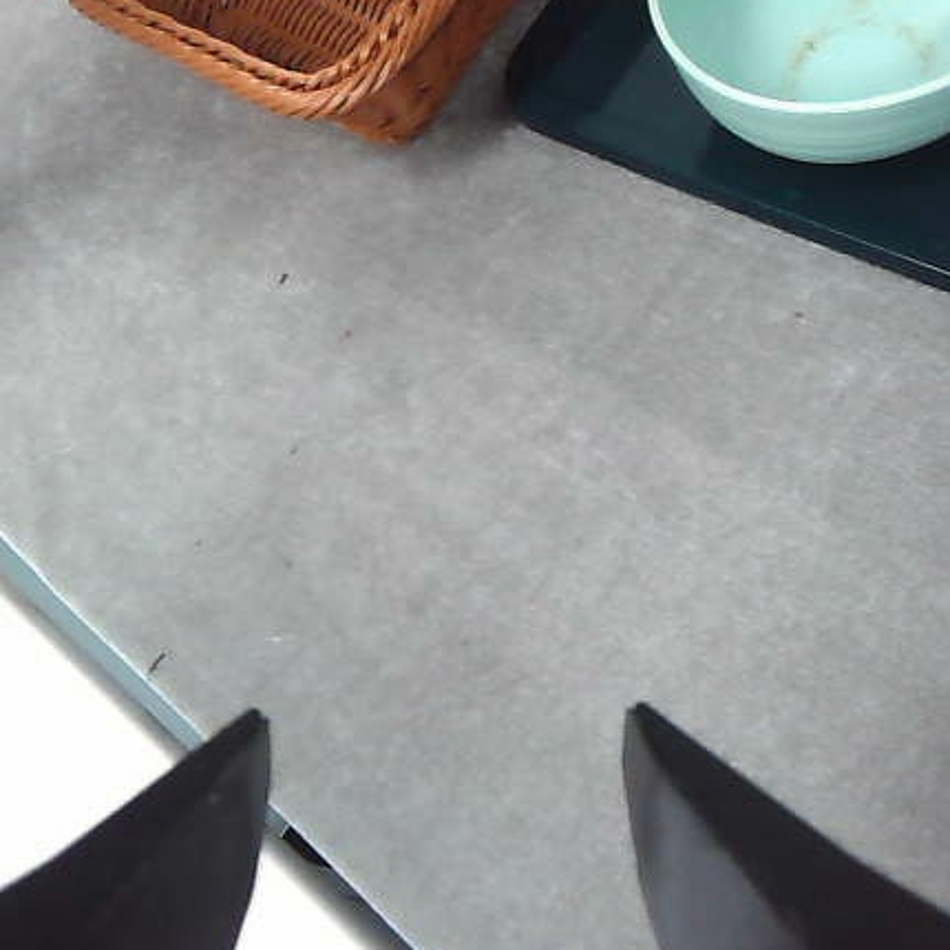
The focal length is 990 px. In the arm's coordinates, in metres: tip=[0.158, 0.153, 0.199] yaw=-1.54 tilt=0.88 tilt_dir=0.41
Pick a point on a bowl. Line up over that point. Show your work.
Bowl: at (842, 62)
Going straight down, the gripper lands at: (704, 860)
Error right in the picture ~ 0.073 m
Error up in the picture ~ 0.248 m
Picture right, in the arm's axes = (cos(yaw), sin(yaw)) = (cos(-1.54), sin(-1.54)) = (0.031, -1.000)
Picture up, in the arm's axes = (-sin(yaw), cos(yaw)) = (1.000, 0.031)
Move = error right * picture right + error up * picture up = 0.073 * (0.031, -1.000) + 0.248 * (1.000, 0.031) = (0.250, -0.065) m
New position = tip + move = (0.158, 0.153) + (0.250, -0.065) = (0.408, 0.088) m
Length of the move = sqrt(0.250**2 + (-0.065)**2) = 0.258 m
Already lined up (within 0.02 m)? 0.258 >= 0.02, so no
